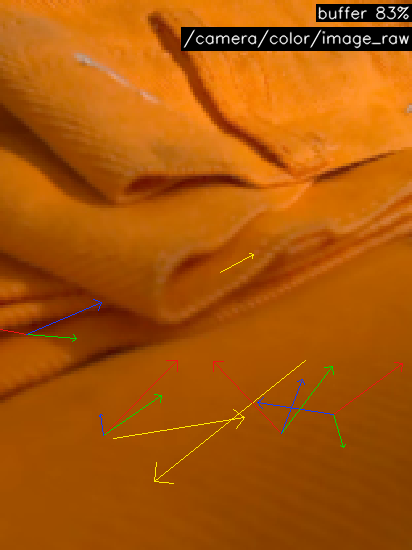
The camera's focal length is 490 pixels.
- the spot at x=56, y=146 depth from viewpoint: 0.11 m
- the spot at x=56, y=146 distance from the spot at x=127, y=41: 0.05 m
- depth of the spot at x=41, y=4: 0.12 m
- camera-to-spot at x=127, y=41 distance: 0.13 m
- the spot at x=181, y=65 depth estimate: 0.14 m
